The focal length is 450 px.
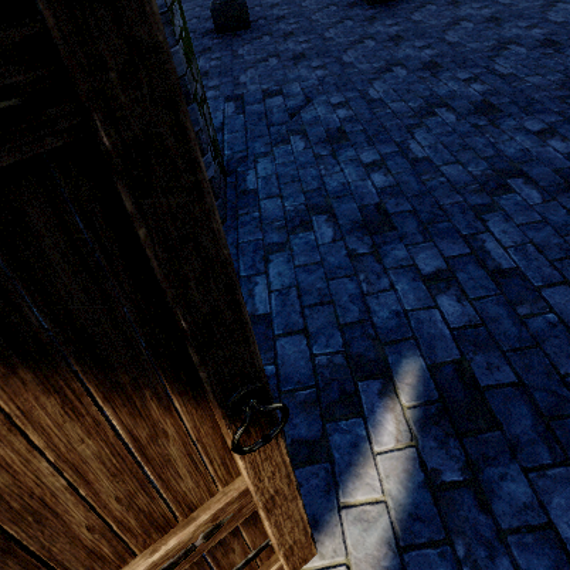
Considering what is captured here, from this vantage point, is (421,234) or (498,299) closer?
(498,299)

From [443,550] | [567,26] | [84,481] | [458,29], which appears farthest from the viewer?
[458,29]

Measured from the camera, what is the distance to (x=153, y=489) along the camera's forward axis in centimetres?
110

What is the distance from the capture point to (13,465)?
32.9 inches

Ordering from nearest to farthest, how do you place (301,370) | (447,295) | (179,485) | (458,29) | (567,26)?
(179,485)
(301,370)
(447,295)
(567,26)
(458,29)

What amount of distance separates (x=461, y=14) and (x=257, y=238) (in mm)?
6225

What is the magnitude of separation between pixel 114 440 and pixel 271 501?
0.62 metres

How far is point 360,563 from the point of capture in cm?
177

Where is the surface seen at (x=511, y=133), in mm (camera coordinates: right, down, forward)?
(1997, -1346, 3871)

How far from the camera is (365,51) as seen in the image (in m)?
6.25

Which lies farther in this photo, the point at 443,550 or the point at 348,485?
the point at 348,485

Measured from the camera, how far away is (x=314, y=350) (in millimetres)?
2502

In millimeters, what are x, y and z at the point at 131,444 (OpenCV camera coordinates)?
(-319, 324, 986)

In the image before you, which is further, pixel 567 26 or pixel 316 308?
pixel 567 26

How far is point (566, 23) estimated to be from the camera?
19.1 ft

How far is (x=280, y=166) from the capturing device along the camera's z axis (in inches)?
161

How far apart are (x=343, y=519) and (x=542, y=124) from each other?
12.3ft

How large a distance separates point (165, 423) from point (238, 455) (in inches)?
9.8

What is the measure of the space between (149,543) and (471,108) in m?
4.54

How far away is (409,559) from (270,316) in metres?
1.37

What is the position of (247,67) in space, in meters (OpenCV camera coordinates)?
(-0.57, -3.32, 6.56)

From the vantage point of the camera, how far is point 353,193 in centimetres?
357

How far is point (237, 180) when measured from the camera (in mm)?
4014
